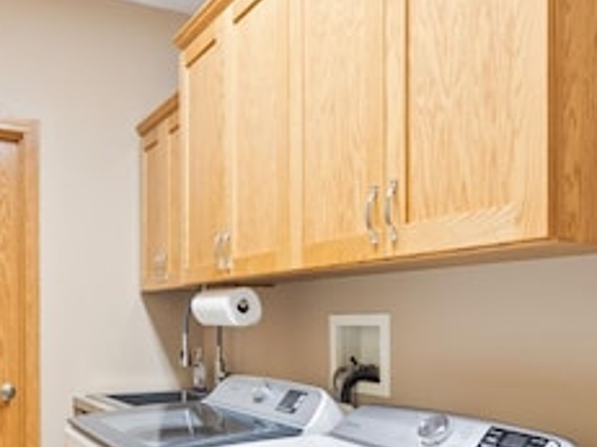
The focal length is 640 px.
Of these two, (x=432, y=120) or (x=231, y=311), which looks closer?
(x=432, y=120)

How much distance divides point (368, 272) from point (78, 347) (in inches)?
61.8

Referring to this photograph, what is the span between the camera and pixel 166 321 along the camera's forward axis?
9.98 feet

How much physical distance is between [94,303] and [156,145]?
0.78 meters

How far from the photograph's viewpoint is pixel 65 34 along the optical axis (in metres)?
2.97

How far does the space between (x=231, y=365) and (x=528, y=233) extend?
1905 millimetres

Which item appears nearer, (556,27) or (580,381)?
(556,27)

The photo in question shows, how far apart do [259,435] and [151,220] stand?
59.7 inches

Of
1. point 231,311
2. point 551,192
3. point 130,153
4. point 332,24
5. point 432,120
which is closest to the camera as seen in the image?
point 551,192

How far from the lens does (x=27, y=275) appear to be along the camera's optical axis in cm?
272

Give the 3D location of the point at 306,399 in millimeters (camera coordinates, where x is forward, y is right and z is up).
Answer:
(1808, 13, -524)

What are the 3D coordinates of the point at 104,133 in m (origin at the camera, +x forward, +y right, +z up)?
(3.02, -0.94, 0.40)

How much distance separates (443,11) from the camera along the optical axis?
128 cm

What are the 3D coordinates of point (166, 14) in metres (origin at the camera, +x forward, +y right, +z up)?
(3.28, -0.68, 0.99)

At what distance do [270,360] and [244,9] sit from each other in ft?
4.08

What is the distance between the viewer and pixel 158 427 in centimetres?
184

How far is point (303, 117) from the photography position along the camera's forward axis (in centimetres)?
165

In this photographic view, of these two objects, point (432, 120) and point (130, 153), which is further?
point (130, 153)

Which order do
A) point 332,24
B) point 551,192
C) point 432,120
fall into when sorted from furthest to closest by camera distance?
1. point 332,24
2. point 432,120
3. point 551,192

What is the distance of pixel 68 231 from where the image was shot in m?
2.85

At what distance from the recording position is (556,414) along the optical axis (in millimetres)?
1387

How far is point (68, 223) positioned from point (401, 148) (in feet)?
6.51

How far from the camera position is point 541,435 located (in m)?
1.20
